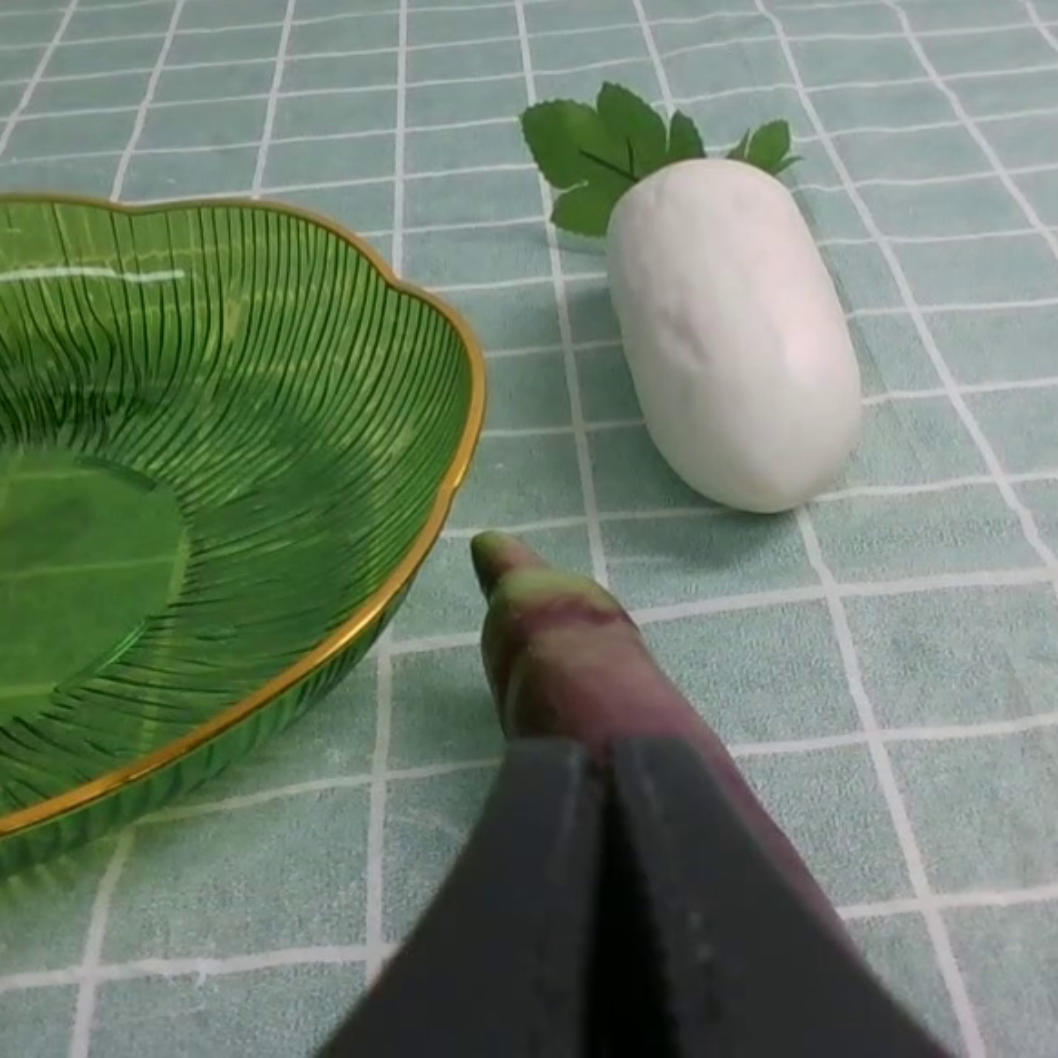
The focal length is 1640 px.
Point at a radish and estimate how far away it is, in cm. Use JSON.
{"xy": [735, 334], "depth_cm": 36.2}
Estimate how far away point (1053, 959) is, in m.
0.273
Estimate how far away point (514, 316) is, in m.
0.465
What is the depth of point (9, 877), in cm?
28.4
